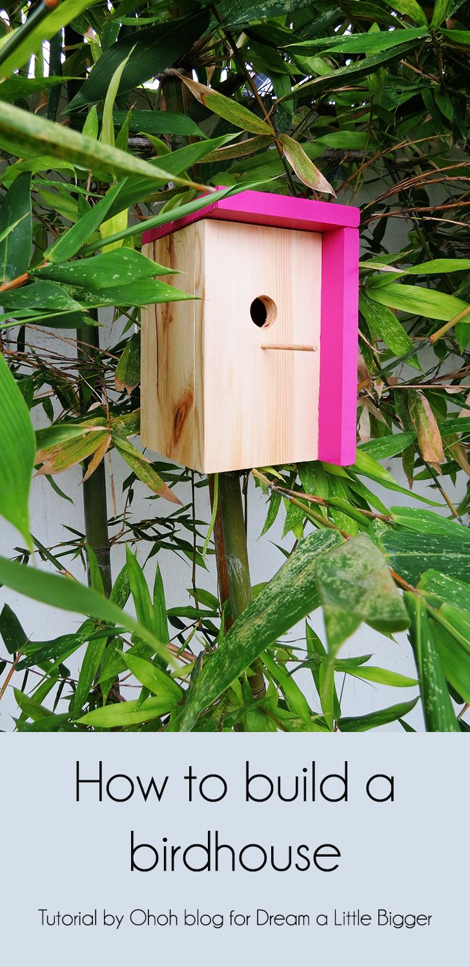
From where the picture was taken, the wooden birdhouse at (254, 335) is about 29.1 inches away.
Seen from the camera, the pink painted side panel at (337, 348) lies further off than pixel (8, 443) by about 15.3 inches.
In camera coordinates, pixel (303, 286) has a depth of 30.4 inches.
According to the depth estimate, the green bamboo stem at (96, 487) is 38.1 inches from the camera.
